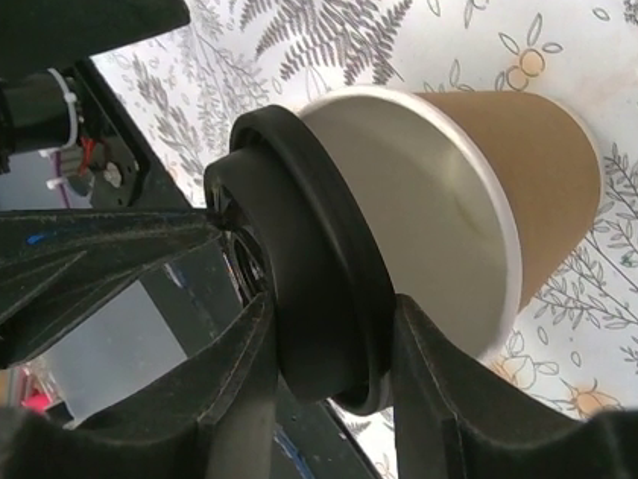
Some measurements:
Tell me whether the spot at (x=122, y=218) is closer to the camera than the spot at (x=272, y=362).
no

Relative to the cup @ (x=524, y=186), how far back does the spot at (x=532, y=31) sit?
approximately 5.2 centimetres

What distance separates the lid @ (x=304, y=260) from the camera?
approximately 13.4 centimetres

